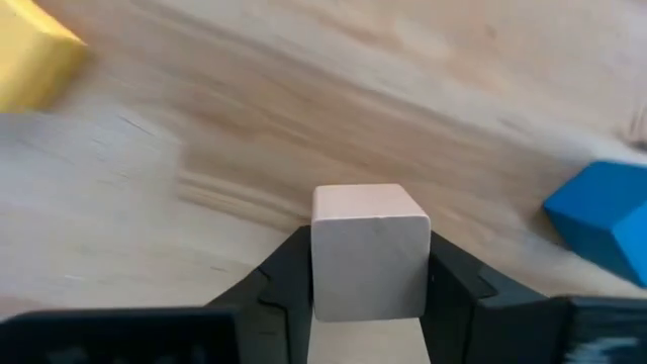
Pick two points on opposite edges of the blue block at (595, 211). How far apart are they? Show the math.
Physical span ≈ 3.9 cm
Endpoints: (595, 163), (595, 262)
Apparent span = 262 − 163 = 99 px
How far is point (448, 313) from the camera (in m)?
0.072
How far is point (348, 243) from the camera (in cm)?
8.2
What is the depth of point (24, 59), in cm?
8.9
